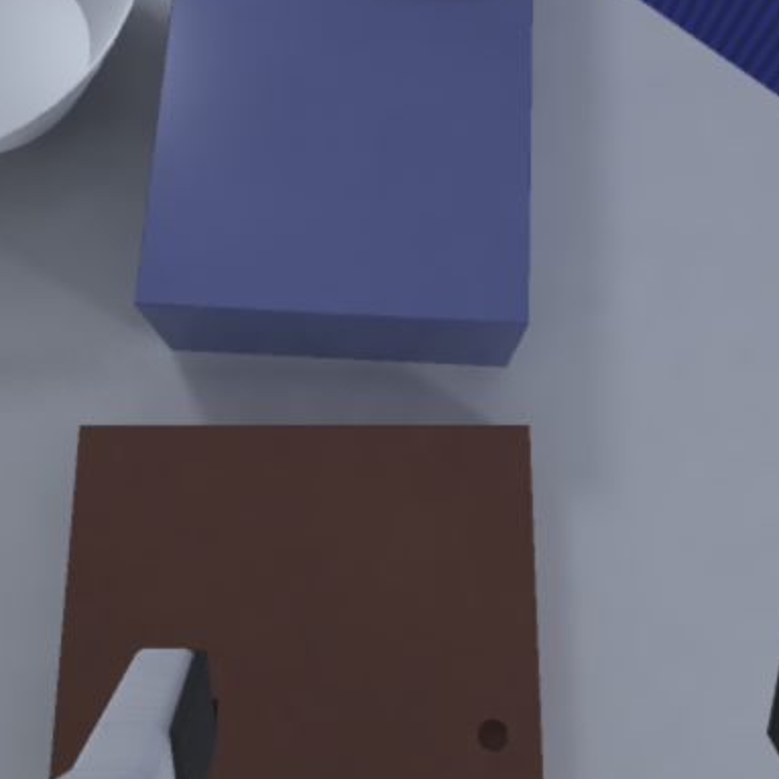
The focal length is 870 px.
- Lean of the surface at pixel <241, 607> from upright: 90 deg
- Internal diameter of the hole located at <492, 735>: 0.008 m
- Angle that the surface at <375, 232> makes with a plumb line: 90 deg
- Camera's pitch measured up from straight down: 14 deg
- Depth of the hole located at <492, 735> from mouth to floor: 0.004 m
